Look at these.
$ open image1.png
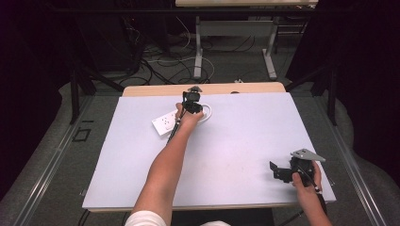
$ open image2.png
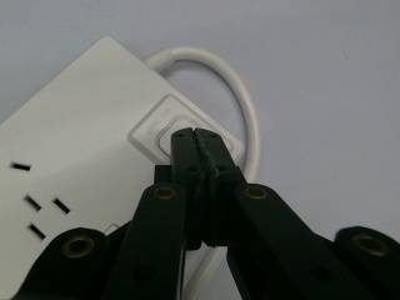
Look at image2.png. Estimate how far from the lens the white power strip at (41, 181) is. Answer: 4.0 inches
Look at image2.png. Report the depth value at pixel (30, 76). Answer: 5.4 inches
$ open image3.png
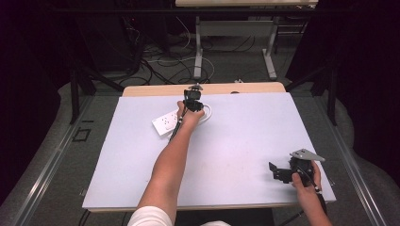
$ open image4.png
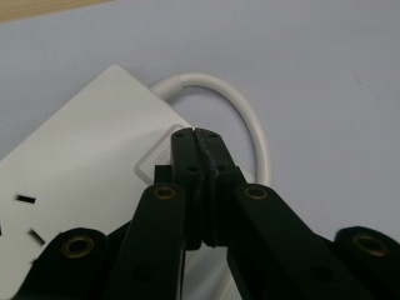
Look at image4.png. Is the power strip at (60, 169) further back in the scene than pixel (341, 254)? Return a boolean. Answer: true
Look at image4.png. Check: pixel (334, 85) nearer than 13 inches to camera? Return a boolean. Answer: true
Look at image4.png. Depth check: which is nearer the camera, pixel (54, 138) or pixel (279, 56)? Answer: pixel (54, 138)
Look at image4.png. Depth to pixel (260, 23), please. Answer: 6.9 inches
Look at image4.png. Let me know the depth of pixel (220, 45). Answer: 6.5 inches
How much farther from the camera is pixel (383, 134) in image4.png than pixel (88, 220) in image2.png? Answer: 2.5 inches
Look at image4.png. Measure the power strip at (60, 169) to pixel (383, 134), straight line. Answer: 6.8 inches
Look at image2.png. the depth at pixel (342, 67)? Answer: 6.8 inches
